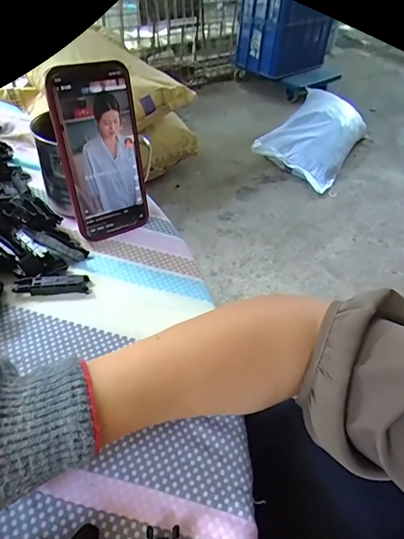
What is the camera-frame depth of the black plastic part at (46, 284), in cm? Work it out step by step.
Edges: (12, 286), (87, 283)
True size parallel to the image plane ≈ 6.7 cm
Apparent size = √((87 - 12)² + (286 - 283)²) = 75 px
Focal length ≈ 400 px
Depth = focal length · true size / apparent size = 400 · 6.7 / 75 = 35.7 cm
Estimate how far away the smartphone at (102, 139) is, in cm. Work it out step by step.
Edges: (85, 63), (109, 237)
True size parallel to the image plane ≈ 16.8 cm
Apparent size = √((109 - 85)² + (237 - 63)²) = 176 px
Depth = focal length · true size / apparent size = 400 · 16.8 / 176 = 38.2 cm
